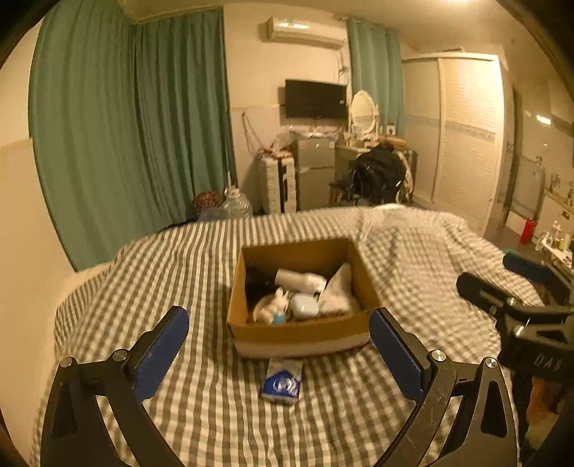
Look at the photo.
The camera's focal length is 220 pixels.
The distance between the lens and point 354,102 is 202 centimeters.
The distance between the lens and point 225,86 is 170 centimeters.
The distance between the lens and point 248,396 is 27 centimeters.
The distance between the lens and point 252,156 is 213 centimeters.
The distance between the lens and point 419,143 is 218 centimeters.
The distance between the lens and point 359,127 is 211 centimeters.
